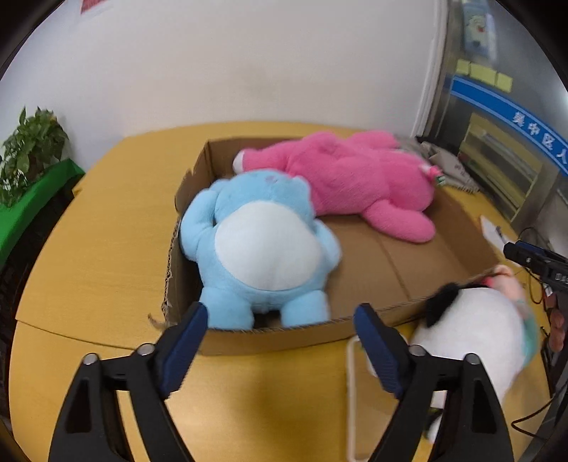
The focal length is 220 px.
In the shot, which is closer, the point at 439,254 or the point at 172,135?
the point at 439,254

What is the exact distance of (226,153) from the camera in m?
0.359

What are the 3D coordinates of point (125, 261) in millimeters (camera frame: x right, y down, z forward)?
(-218, 23, 248)

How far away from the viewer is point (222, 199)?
0.701 ft

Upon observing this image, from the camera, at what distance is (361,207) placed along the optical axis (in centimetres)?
33.1

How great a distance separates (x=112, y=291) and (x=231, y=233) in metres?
0.193

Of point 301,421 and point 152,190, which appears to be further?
point 152,190

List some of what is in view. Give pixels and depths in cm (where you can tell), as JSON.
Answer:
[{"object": "green stand", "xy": [41, 192]}, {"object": "shallow cardboard box", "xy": [387, 263], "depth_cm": 28.7}, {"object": "big pink plush", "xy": [355, 185], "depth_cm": 30.5}, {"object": "light blue plush", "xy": [259, 249]}]

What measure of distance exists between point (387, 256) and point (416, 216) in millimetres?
94

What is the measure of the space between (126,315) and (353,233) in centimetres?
33.0

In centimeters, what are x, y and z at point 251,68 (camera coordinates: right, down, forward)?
(-9.9, -58.3, 54.3)

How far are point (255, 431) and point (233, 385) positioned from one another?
50mm

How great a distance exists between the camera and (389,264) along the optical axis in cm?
28.7

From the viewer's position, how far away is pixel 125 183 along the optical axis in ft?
1.261

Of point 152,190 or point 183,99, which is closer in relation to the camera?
point 152,190

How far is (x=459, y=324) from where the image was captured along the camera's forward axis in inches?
5.53

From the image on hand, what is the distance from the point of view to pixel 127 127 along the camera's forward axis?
58.3 centimetres

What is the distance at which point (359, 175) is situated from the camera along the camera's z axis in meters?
0.297
